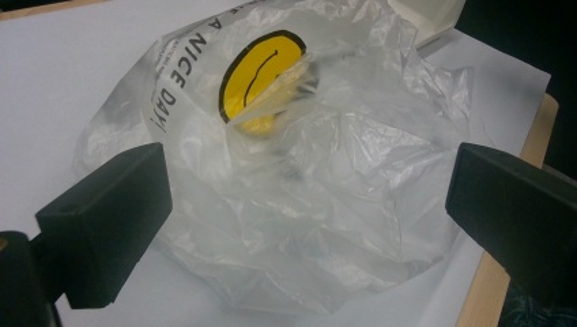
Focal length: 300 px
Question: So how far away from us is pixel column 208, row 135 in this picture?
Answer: 26 centimetres

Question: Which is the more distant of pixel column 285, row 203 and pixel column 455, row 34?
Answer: Pixel column 455, row 34

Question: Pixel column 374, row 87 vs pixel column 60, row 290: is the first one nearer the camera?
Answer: No

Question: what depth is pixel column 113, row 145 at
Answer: 18 centimetres

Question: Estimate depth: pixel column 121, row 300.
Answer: 18 centimetres

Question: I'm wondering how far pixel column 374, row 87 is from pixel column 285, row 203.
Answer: 16 centimetres

